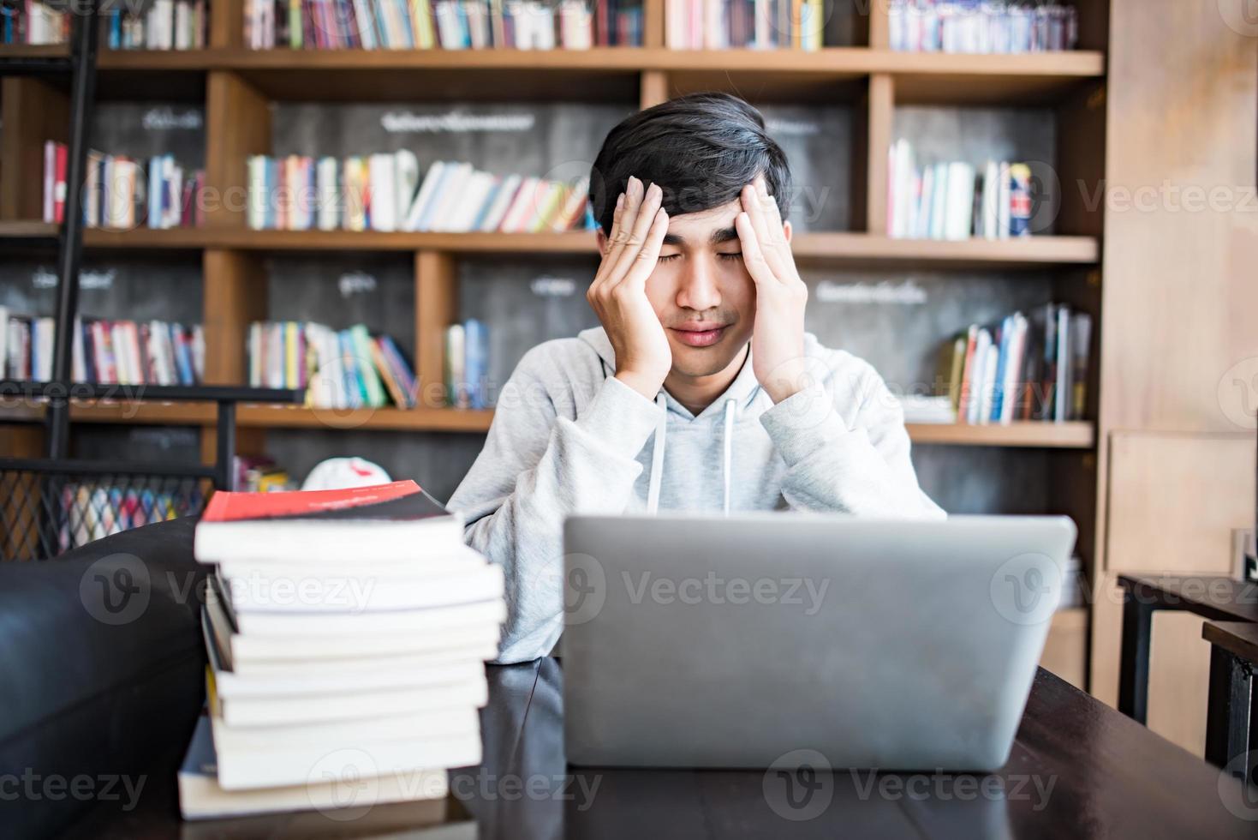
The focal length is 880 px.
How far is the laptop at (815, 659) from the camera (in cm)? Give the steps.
Edges: (562, 636), (1046, 643)
True size: about 32.6 cm
Size in pixels = sqrt((1046 - 562)^2 + (643 - 636)^2) = 484 px
Depth = focal length * true size / size in pixels = 880 * 32.6 / 484 = 59.3 cm
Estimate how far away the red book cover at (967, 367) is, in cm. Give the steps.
Edges: (971, 326), (963, 422)
True size: about 28.2 cm
Size in pixels = sqrt((971 - 963)^2 + (422 - 326)^2) = 96 px
Depth = focal length * true size / size in pixels = 880 * 28.2 / 96 = 258.5 cm
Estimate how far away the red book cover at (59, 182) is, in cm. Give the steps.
Edges: (61, 142), (59, 222)
True size: about 23.8 cm
Size in pixels = sqrt((61 - 59)^2 + (222 - 142)^2) = 80 px
Depth = focal length * true size / size in pixels = 880 * 23.8 / 80 = 261.8 cm
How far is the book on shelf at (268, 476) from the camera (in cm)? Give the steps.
Edges: (232, 483), (295, 483)
True size: about 18.9 cm
Size in pixels = 295 - 232 = 63 px
Depth = focal length * true size / size in pixels = 880 * 18.9 / 63 = 264.0 cm
